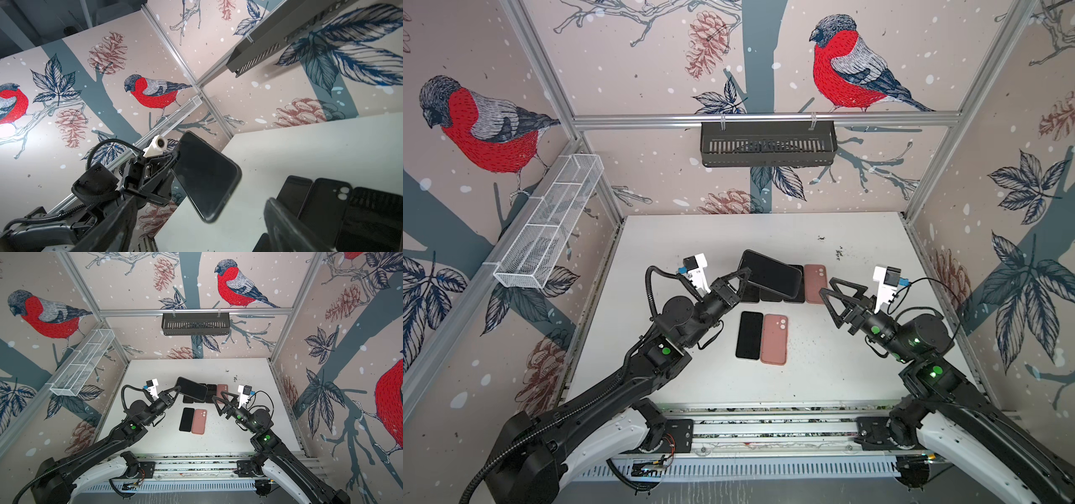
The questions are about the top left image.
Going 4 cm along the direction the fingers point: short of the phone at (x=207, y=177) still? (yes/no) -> yes
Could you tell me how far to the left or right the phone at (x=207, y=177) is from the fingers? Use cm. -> right by 1.1 cm
